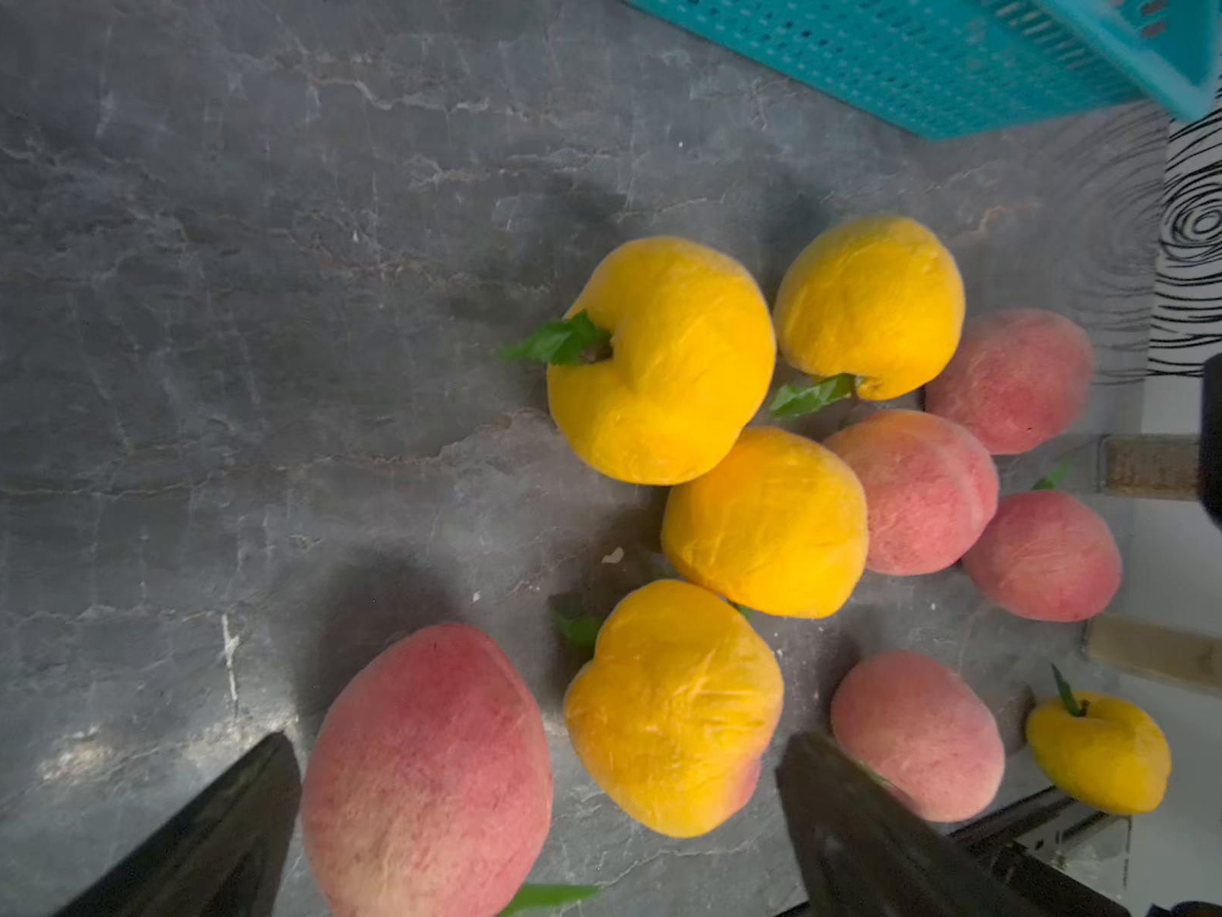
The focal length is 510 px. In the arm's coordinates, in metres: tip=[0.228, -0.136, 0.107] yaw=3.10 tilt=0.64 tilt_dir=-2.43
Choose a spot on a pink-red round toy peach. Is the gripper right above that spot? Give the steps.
Pink-red round toy peach: pixel (926, 469)
Where the gripper would land: (436, 640)
Error right in the picture: about 0.212 m
Error up in the picture: about 0.041 m
Picture right, in the arm's axes = (cos(yaw), sin(yaw)) = (cos(3.10), sin(3.10)) = (-0.999, 0.042)
Picture up, in the arm's axes = (-sin(yaw), cos(yaw)) = (-0.042, -0.999)
Move = error right * picture right + error up * picture up = 0.212 * (-0.999, 0.042) + 0.041 * (-0.042, -0.999) = (-0.214, -0.032) m
Goal = tip + move = (0.228, -0.136) + (-0.214, -0.032) = (0.014, -0.168) m
Length of the move = sqrt((-0.214)^2 + (-0.032)^2) = 0.216 m
Lined up (within 0.02 m)? 0.216 >= 0.02, so no
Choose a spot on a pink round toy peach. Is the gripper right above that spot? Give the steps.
Pink round toy peach: pixel (910, 720)
Where the gripper would land: (436, 640)
Error right in the picture: about 0.222 m
Error up in the picture: about -0.071 m
Picture right, in the arm's axes = (cos(yaw), sin(yaw)) = (cos(3.10), sin(3.10)) = (-0.999, 0.042)
Picture up, in the arm's axes = (-sin(yaw), cos(yaw)) = (-0.042, -0.999)
Move = error right * picture right + error up * picture up = 0.222 * (-0.999, 0.042) + (-0.071) * (-0.042, -0.999) = (-0.219, 0.080) m
Goal = tip + move = (0.228, -0.136) + (-0.219, 0.080) = (0.009, -0.056) m
Length of the move = sqrt((-0.219)^2 + 0.080^2) = 0.233 m
Lined up (within 0.02 m)? 0.233 >= 0.02, so no
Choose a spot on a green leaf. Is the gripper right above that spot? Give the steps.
Green leaf: pixel (564, 341)
Where the gripper would land: (436, 640)
Error right in the picture: about 0.048 m
Error up in the picture: about 0.085 m
Picture right, in the arm's axes = (cos(yaw), sin(yaw)) = (cos(3.10), sin(3.10)) = (-0.999, 0.042)
Picture up, in the arm's axes = (-sin(yaw), cos(yaw)) = (-0.042, -0.999)
Move = error right * picture right + error up * picture up = 0.048 * (-0.999, 0.042) + 0.085 * (-0.042, -0.999) = (-0.052, -0.083) m
Goal = tip + move = (0.228, -0.136) + (-0.052, -0.083) = (0.176, -0.219) m
Length of the move = sqrt((-0.052)^2 + (-0.083)^2) = 0.098 m
Lined up (within 0.02 m)? 0.098 >= 0.02, so no
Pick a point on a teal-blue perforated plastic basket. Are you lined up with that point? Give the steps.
Teal-blue perforated plastic basket: pixel (956, 68)
Where the gripper would land: (436, 640)
Error right in the picture: about 0.243 m
Error up in the picture: about 0.212 m
Picture right, in the arm's axes = (cos(yaw), sin(yaw)) = (cos(3.10), sin(3.10)) = (-0.999, 0.042)
Picture up, in the arm's axes = (-sin(yaw), cos(yaw)) = (-0.042, -0.999)
Move = error right * picture right + error up * picture up = 0.243 * (-0.999, 0.042) + 0.212 * (-0.042, -0.999) = (-0.252, -0.202) m
Goal = tip + move = (0.228, -0.136) + (-0.252, -0.202) = (-0.024, -0.338) m
Length of the move = sqrt((-0.252)^2 + (-0.202)^2) = 0.323 m
Lined up (within 0.02 m)? 0.323 >= 0.02, so no
